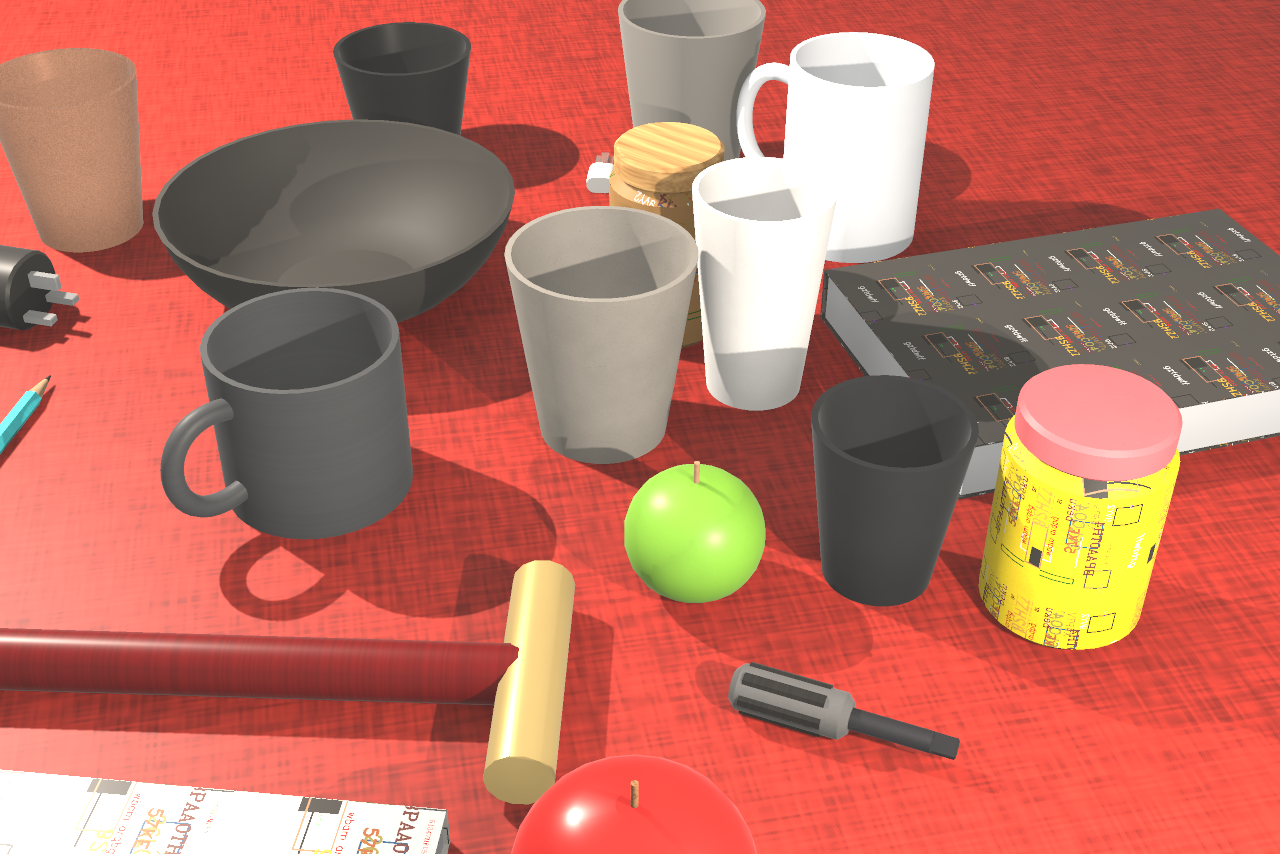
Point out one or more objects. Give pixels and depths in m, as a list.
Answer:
- hammer (344, 672): 0.617 m
- jar (1080, 505): 0.609 m

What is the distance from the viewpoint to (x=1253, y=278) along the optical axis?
33.48 inches

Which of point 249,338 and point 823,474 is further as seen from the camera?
point 249,338

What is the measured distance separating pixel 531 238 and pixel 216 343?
0.155 metres

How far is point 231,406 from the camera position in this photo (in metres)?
0.681

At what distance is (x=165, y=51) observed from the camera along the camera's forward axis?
3.844ft

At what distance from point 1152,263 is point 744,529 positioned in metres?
0.344

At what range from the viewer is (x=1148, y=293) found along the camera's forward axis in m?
0.837

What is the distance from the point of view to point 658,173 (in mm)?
781

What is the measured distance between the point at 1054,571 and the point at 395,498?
0.300 meters

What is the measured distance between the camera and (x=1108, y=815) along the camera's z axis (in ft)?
1.930

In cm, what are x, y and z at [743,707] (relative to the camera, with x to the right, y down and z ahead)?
(4.1, 11.1, 61.9)

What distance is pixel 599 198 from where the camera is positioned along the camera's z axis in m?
0.986

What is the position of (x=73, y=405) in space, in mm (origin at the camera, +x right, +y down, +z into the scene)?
(-290, -11, 800)

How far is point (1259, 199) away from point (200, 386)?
658mm

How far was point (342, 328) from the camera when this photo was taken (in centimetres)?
74.7

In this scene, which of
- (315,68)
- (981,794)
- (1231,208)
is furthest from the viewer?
(315,68)

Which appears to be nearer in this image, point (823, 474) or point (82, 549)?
point (823, 474)
